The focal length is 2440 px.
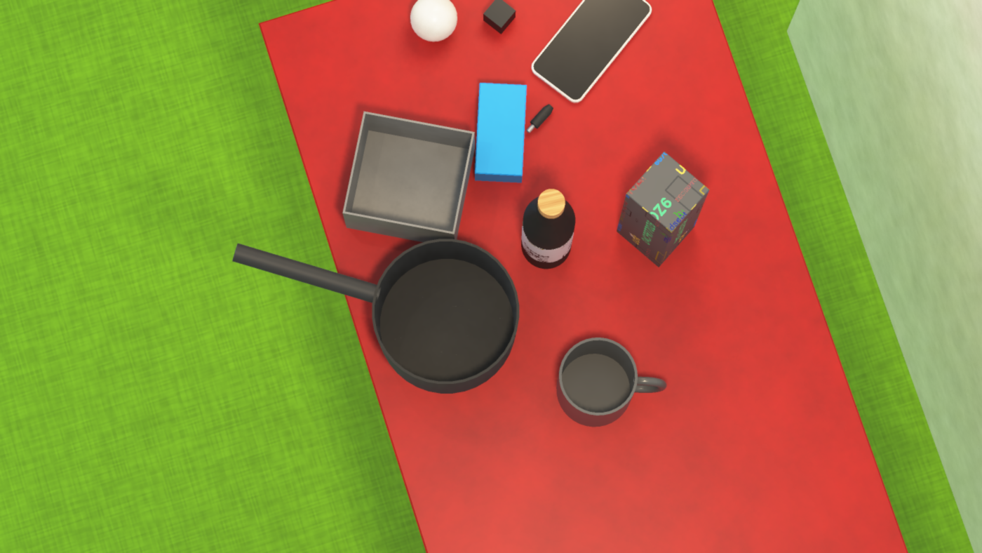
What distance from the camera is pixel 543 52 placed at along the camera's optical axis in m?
2.952

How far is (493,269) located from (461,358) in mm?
114

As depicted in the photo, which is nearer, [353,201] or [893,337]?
[353,201]

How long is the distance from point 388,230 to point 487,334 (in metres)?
0.170

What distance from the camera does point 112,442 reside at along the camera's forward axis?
3.762 m

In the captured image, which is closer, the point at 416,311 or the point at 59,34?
the point at 416,311

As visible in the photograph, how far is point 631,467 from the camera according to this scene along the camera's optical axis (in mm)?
2865

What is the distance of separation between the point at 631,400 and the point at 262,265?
0.465m

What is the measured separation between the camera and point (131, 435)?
3764mm

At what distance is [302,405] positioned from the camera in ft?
12.381

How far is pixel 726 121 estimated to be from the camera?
115.93 inches

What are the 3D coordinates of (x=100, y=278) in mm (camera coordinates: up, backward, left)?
(-3, -3811, 610)

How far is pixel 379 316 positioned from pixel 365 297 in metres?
0.073

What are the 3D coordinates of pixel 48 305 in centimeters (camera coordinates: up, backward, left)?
(-4.5, -380.2, 69.0)

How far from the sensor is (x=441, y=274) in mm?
2904

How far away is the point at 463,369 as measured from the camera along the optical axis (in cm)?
288.2
